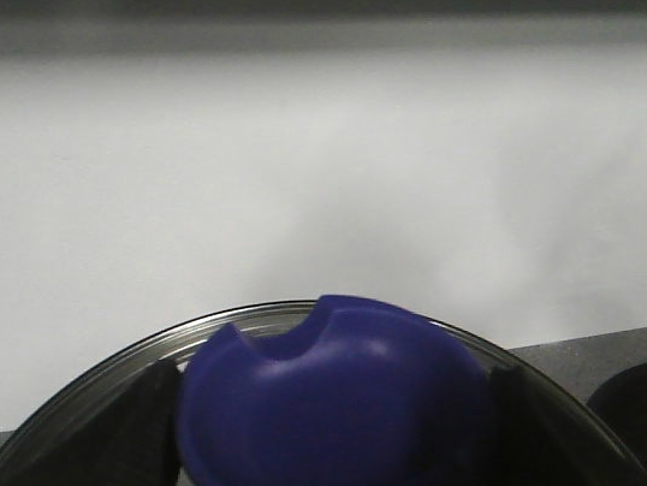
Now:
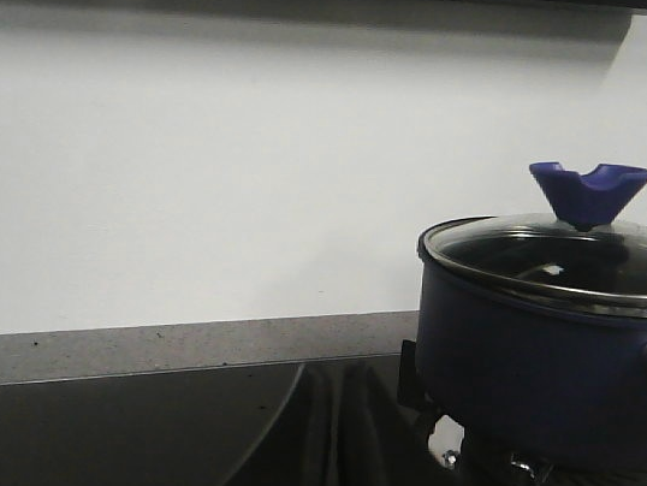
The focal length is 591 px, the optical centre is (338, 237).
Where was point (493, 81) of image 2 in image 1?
[617, 78]
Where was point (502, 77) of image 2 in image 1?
[629, 72]
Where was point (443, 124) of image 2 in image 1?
[544, 139]
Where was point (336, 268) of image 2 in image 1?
hidden
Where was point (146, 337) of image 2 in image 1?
hidden
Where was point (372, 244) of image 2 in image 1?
[441, 288]
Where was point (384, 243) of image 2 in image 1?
[456, 285]
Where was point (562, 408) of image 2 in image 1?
out of view
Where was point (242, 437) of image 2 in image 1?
out of view
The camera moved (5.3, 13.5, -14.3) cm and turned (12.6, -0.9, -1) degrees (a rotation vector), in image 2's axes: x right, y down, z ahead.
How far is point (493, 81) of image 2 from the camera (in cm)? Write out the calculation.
In image 1: (617, 78)
Lens distortion: small
Without the rotation = (617, 78) rotated by (-12.6, 0.9, 1) degrees = (621, 216)
Disparity in y = 216 - 81 = 135 px
Pixels from centre = 216 - 237 = -21 px
Depth = (focal length * move down - pixels from centre * move ahead) / disparity = (591 * 13.5 - (-21) * (-14.3)) / 135 = (7978.5 - 300.3) / 135 = 7678.2 / 135 = 56.9 cm
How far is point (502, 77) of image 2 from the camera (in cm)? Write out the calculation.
In image 1: (629, 72)
Lens distortion: small
Without the rotation = (629, 72) rotated by (-12.6, 0.9, 1) degrees = (632, 210)
Disparity in y = 210 - 77 = 133 px
Pixels from centre = 210 - 237 = -27 px
Depth = (focal length * move down - pixels from centre * move ahead) / disparity = (591 * 13.5 - (-27) * (-14.3)) / 133 = (7978.5 - 386.1) / 133 = 7592.4 / 133 = 57.1 cm
